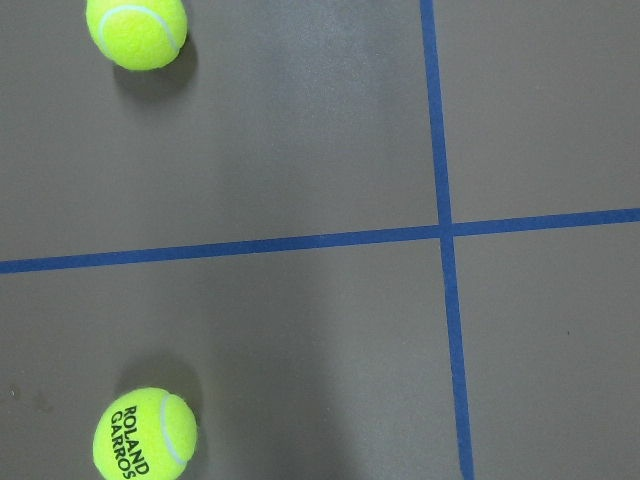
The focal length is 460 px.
Please tell me the depth of the point at [389, 188] as seen from the camera. Roughly is fine. Say it as you would aloud. Thirty-six centimetres
Please tell me the depth of the point at [173, 451] as seen from the camera. Roughly is fine. Say it as you would aloud. Thirty-one centimetres
Please tell me the depth of the point at [444, 277] as seen from the camera. Roughly is fine. Say it as you would aloud. Thirty-five centimetres
Please tell me the depth of the point at [558, 192] as seen from the camera. Roughly is fine. Say it as you would aloud. Thirty-five centimetres
Please tell me the depth of the point at [453, 395] as seen from the camera. Roughly is fine. Say it as you would aloud. Thirty-five centimetres
